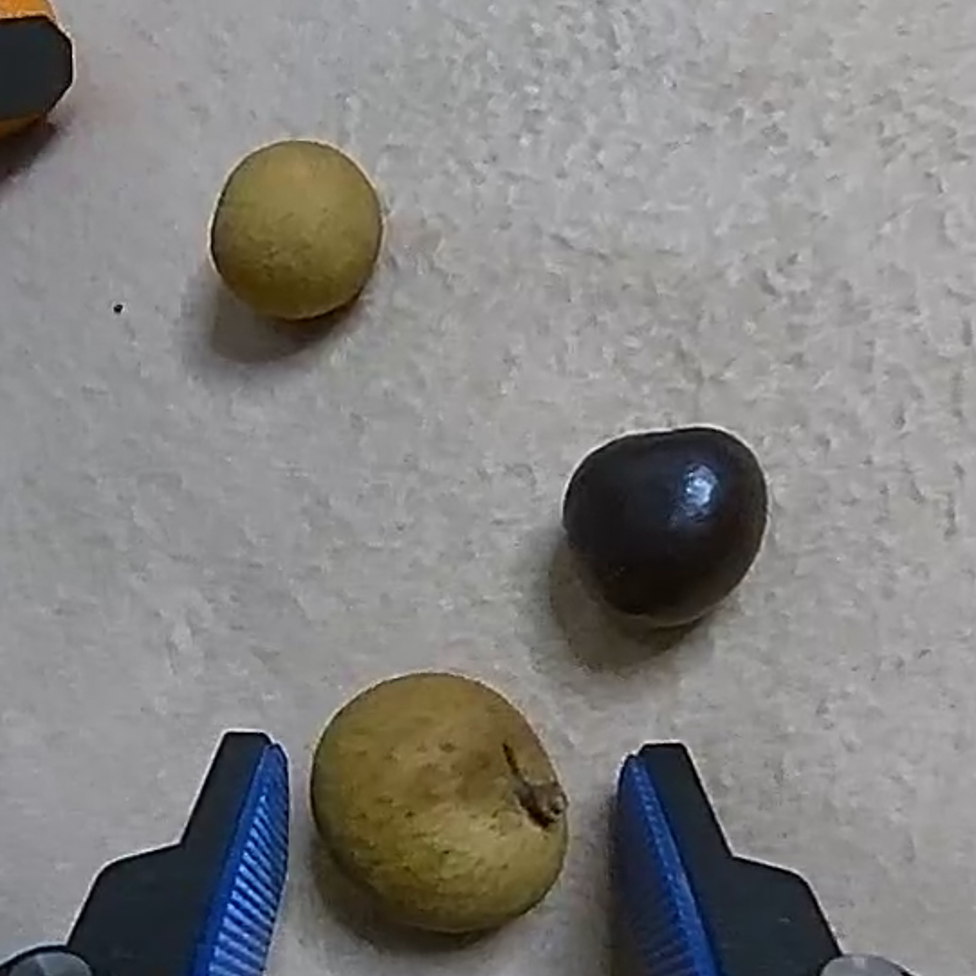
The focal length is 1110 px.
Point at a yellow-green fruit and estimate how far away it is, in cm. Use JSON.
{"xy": [437, 796], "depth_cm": 11.1}
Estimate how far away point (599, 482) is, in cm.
12.4
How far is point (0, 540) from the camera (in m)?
0.166
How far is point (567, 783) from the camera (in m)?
0.129
